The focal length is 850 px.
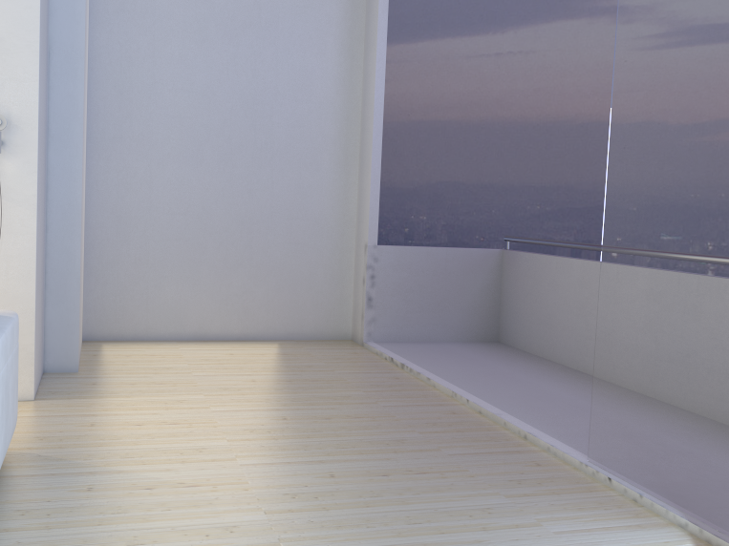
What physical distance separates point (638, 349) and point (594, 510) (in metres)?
0.62

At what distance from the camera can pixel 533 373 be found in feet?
17.9

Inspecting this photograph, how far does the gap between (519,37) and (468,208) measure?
6.40ft

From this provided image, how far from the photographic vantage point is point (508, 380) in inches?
204

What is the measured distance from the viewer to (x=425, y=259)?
6.54 m

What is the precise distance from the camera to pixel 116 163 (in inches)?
241

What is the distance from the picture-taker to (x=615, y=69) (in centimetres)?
338

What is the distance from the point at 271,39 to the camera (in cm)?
638

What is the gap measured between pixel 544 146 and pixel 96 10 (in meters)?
4.97

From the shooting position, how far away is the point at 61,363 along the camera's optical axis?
5.02 m

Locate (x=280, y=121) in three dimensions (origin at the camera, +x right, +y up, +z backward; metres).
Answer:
(-0.64, 1.15, -6.45)

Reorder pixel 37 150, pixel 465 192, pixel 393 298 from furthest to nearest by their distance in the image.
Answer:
pixel 465 192
pixel 393 298
pixel 37 150

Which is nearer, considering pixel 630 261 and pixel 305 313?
pixel 630 261

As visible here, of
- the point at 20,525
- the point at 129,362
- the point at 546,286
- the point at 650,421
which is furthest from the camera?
the point at 546,286

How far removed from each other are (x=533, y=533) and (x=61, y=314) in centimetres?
327

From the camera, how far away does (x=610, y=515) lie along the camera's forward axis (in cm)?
298

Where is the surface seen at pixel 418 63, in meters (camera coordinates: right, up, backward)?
(0.64, 2.46, -9.94)

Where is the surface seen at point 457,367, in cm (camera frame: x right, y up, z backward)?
(61, -62, -557)

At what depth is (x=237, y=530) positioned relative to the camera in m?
2.71

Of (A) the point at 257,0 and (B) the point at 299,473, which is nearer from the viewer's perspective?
(B) the point at 299,473

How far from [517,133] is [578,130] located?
69 centimetres

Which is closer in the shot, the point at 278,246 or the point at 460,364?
the point at 460,364

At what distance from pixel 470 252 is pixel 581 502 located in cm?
368
